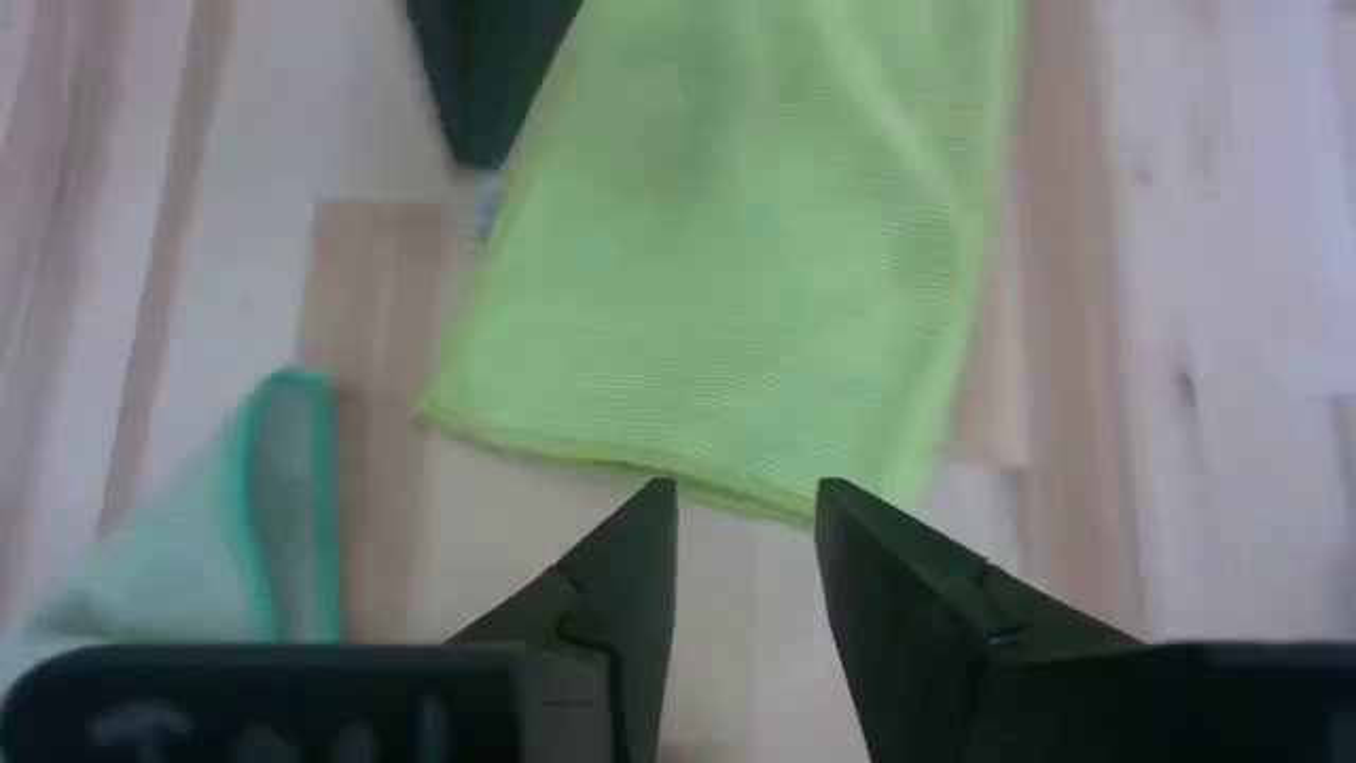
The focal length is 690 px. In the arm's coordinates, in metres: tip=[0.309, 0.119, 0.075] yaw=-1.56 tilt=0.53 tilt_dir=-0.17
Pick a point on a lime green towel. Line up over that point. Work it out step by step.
Lime green towel: pixel (708, 331)
Going straight down, the gripper lands at: (684, 501)
Offset right in the image: about 0.008 m
Offset up in the image: about 0.051 m
Image right, in the arm's axes = (cos(yaw), sin(yaw)) = (cos(-1.56), sin(-1.56)) = (0.011, -1.000)
Image up, in the arm's axes = (-sin(yaw), cos(yaw)) = (1.000, 0.011)
Move = offset right * image right + offset up * image up = 0.008 * (0.011, -1.000) + 0.051 * (1.000, 0.011) = (0.051, -0.007) m
Goal = tip + move = (0.309, 0.119) + (0.051, -0.007) = (0.360, 0.112) m
Distance to move = sqrt(0.051^2 + (-0.007)^2) = 0.051 m
Lined up before the move (within 0.02 m)? 0.051 >= 0.02, so no
